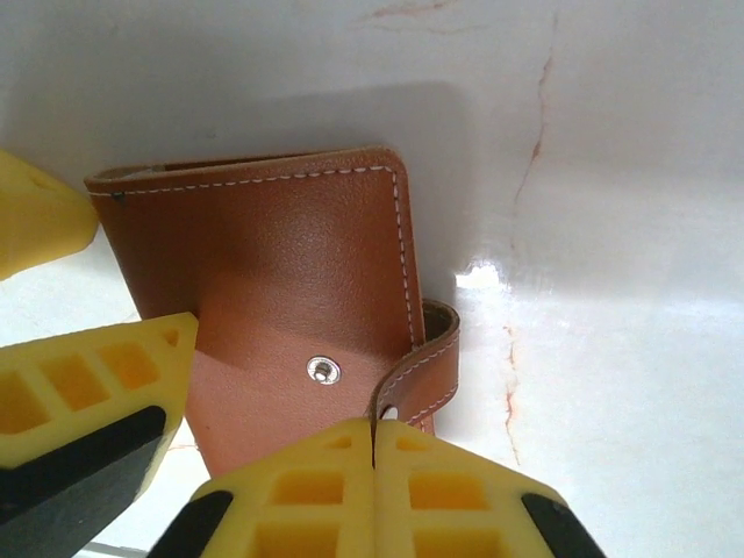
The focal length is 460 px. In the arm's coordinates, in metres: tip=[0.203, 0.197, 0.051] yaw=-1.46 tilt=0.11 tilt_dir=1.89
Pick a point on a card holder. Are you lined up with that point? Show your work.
Card holder: at (278, 256)
Going straight down, the gripper lands at: (381, 405)
Offset right in the picture ≈ -0.025 m
Offset up in the picture ≈ 0.032 m
Picture right, in the arm's axes = (cos(yaw), sin(yaw)) = (cos(-1.46), sin(-1.46)) = (0.111, -0.994)
Picture up, in the arm's axes = (-sin(yaw), cos(yaw)) = (0.994, 0.111)
Move = offset right × picture right + offset up × picture up = -0.025 × (0.111, -0.994) + 0.032 × (0.994, 0.111) = (0.029, 0.028) m
Target = tip + move = (0.203, 0.197) + (0.029, 0.028) = (0.232, 0.225) m
Distance to move = √(0.029² + 0.028²) = 0.040 m
Lined up (within 0.02 m)? 0.040 ≥ 0.02, so no
